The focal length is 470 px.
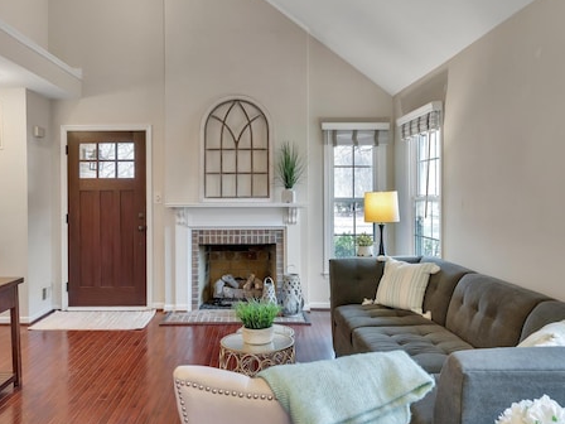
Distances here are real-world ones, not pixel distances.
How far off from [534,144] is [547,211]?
0.39m

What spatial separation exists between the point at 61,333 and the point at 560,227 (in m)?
4.18

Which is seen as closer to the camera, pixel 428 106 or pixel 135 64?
pixel 428 106

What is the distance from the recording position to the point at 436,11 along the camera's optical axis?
327 cm

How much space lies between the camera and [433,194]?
439cm

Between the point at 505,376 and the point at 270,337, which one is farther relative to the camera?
the point at 270,337

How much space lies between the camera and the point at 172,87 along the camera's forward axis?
5.08m

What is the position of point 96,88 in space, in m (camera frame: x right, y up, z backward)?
(-2.11, 1.40, -5.14)

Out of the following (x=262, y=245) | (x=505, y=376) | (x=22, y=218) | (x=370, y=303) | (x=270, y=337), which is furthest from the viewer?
(x=262, y=245)

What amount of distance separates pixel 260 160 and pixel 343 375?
408 cm

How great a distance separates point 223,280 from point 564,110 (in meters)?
3.98

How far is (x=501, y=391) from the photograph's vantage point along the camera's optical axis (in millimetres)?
1570

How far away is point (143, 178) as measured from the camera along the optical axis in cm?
523

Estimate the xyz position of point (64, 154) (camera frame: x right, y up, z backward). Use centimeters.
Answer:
(-246, 65, -512)

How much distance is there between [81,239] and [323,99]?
125 inches

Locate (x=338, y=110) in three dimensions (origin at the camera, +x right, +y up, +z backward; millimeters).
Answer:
(628, 1156, -5330)

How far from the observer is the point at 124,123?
5.17 meters

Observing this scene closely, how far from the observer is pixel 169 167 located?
509 cm

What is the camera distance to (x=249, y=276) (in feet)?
18.5

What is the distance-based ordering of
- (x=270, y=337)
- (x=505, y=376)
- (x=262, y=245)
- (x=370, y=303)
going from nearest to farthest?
1. (x=505, y=376)
2. (x=270, y=337)
3. (x=370, y=303)
4. (x=262, y=245)

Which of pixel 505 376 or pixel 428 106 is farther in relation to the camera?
pixel 428 106

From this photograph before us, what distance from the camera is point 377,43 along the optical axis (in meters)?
4.35

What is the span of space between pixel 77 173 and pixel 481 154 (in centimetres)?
413
